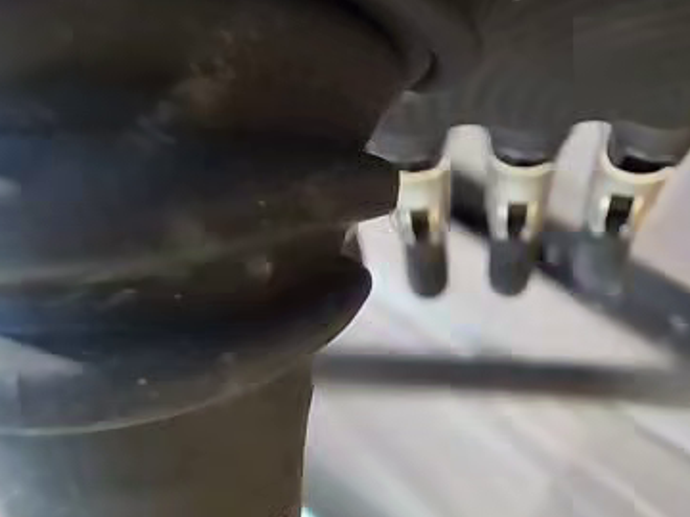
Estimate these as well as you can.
* **foreground pick, the point at (91,23) vs the point at (202,496):** the point at (91,23)
* **the point at (439,171) z-depth:** 0.134 m
* **the point at (436,194) depth (from camera):** 0.141 m
* **estimated depth of the point at (608,27):** 0.068 m
* **the point at (537,25) depth estimate:** 0.069 m
* **lens-to-point at (140,253) distance:** 0.051 m
